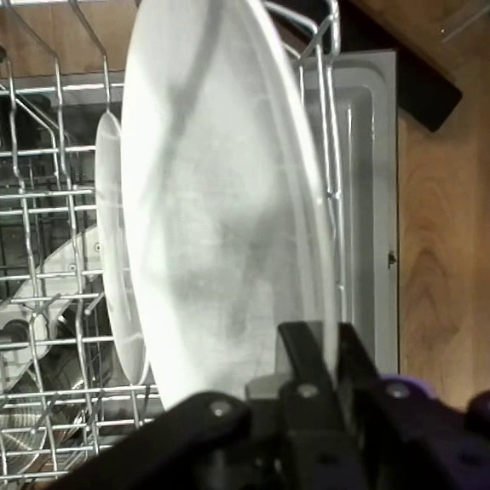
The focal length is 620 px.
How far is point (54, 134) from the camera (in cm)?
55.7
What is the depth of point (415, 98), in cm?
101.4
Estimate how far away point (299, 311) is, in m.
0.174
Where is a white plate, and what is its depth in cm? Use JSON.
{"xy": [104, 201], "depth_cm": 52.6}
